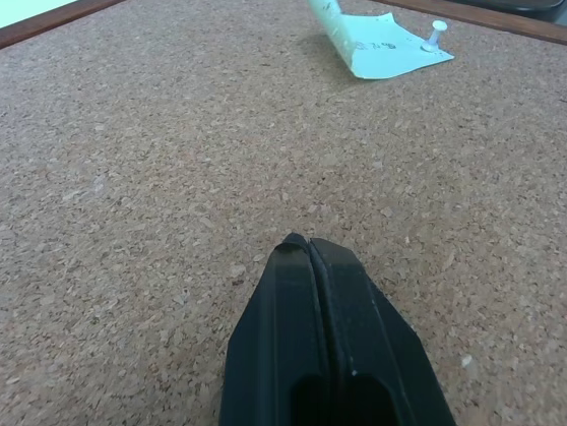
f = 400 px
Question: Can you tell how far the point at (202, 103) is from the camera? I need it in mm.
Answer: 161 mm

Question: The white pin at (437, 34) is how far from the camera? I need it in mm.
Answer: 198 mm

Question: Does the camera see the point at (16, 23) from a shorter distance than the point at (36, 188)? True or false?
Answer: false

